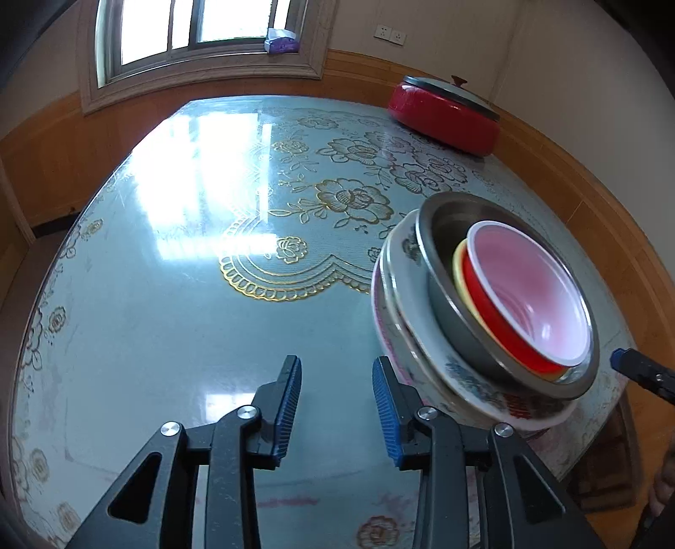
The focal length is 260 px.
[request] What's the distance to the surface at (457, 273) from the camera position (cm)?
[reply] Approximately 14.0 cm
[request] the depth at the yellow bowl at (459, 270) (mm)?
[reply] Approximately 140 mm
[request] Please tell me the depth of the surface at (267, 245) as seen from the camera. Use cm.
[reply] Approximately 21.7 cm
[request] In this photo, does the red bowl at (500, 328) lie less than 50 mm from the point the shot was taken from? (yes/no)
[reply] No
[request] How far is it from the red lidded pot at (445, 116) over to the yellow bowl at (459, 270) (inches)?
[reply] Approximately 22.2 in
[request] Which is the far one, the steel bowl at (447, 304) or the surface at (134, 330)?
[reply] The surface at (134, 330)
